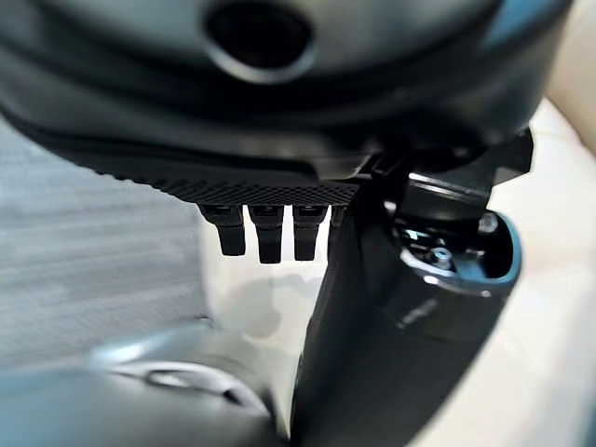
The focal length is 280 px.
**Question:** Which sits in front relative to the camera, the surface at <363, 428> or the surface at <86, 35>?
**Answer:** the surface at <86, 35>

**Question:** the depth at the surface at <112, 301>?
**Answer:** approx. 61.4 cm

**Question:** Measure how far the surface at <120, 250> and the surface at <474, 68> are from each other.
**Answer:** approx. 77.0 cm

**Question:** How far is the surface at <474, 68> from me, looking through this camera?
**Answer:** approx. 4.5 cm

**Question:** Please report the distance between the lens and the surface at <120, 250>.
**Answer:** approx. 65.3 cm

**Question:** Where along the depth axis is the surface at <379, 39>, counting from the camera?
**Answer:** approx. 4.3 cm

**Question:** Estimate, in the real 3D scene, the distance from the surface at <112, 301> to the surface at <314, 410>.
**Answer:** approx. 69.6 cm

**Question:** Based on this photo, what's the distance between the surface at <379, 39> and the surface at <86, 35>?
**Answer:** approx. 4.2 cm

